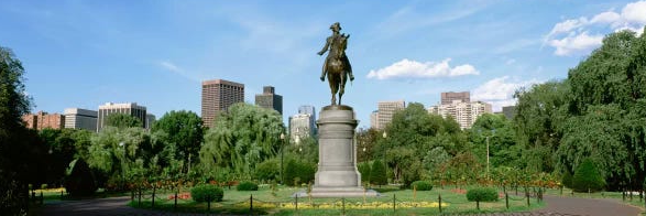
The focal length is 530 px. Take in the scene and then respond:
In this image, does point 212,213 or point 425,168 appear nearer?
point 212,213

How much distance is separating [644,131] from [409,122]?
117 feet

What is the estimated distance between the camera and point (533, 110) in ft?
156

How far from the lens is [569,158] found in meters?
33.4

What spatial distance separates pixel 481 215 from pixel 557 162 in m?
22.4

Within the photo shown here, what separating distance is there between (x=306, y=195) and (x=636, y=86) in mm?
21217

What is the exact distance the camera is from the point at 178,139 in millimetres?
62689

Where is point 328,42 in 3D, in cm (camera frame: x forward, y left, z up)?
(2645, -28, 330)

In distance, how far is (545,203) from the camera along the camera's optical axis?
73.0 feet

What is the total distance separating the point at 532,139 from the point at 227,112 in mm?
30876

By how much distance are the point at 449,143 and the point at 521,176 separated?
23572 mm

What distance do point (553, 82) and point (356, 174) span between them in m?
34.2

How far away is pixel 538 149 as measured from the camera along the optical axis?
147 ft

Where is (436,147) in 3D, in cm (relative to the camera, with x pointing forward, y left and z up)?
(5760, -1248, -430)

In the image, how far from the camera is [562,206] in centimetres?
2182

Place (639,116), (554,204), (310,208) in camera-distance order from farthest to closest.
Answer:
1. (639,116)
2. (554,204)
3. (310,208)

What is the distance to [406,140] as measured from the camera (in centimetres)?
6241

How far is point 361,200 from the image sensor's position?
861 inches

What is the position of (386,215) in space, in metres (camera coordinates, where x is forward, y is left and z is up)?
(17.27, -2.10, -3.53)

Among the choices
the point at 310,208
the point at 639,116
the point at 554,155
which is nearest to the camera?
the point at 310,208

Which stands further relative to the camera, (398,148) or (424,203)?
(398,148)

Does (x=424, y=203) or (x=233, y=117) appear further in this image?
(x=233, y=117)

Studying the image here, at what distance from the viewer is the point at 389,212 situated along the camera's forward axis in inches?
692
